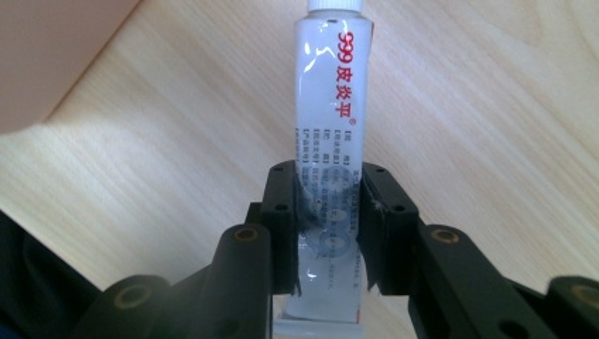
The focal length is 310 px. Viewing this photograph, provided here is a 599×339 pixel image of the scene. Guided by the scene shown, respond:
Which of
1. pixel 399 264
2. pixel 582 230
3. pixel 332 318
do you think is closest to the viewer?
pixel 399 264

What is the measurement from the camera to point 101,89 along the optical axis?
5.59 inches

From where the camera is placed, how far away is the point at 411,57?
0.436ft

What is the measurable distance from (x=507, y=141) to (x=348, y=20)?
10.7cm

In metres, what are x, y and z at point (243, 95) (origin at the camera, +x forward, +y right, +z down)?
(0.140, -0.025, -0.034)

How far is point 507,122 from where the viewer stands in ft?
0.453

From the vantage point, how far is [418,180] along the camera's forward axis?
0.481 ft

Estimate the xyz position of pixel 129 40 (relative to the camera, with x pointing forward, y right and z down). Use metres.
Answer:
(0.136, -0.076, -0.057)

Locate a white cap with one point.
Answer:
[335, 4]

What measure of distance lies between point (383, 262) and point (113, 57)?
14.2 cm

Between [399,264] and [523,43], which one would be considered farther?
[523,43]

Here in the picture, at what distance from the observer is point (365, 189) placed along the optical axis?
0.090 meters

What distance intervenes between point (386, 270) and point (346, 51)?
5.8 centimetres

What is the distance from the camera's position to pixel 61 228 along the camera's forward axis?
161mm

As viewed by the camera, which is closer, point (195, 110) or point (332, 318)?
point (332, 318)

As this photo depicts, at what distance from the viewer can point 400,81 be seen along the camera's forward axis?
13.6 cm

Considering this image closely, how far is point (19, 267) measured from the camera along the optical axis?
0.718 ft

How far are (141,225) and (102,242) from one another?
2.5cm
